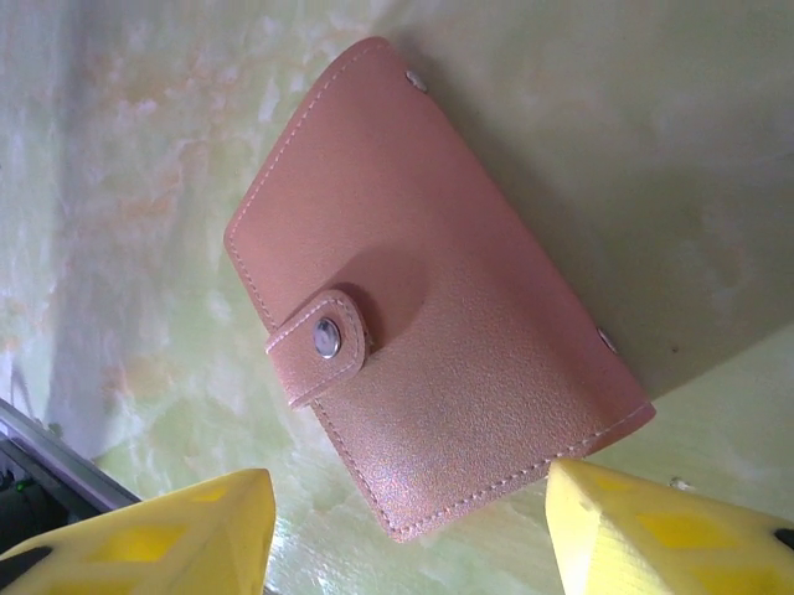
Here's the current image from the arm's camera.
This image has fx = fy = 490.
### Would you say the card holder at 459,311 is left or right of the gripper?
right

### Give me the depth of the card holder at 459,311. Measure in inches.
4.0 in

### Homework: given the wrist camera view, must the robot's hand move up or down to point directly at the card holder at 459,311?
up

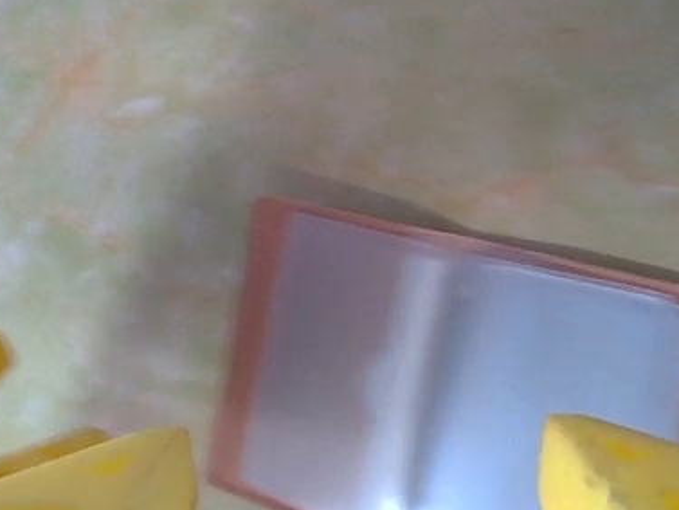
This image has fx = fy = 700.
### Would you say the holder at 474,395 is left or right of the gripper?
right

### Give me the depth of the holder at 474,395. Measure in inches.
8.2 in

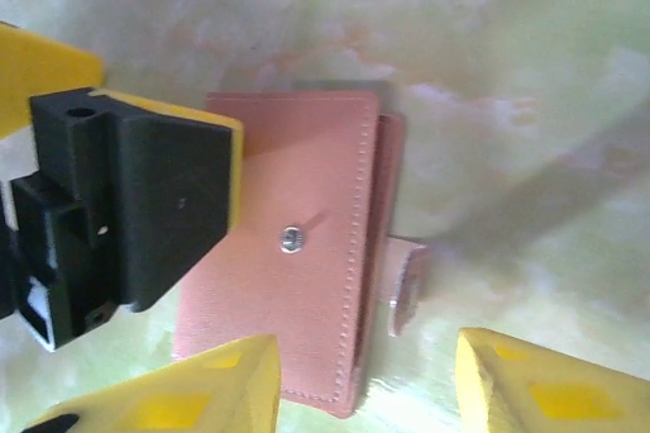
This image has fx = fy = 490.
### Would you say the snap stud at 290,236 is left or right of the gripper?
left

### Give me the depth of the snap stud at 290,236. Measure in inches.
6.7 in

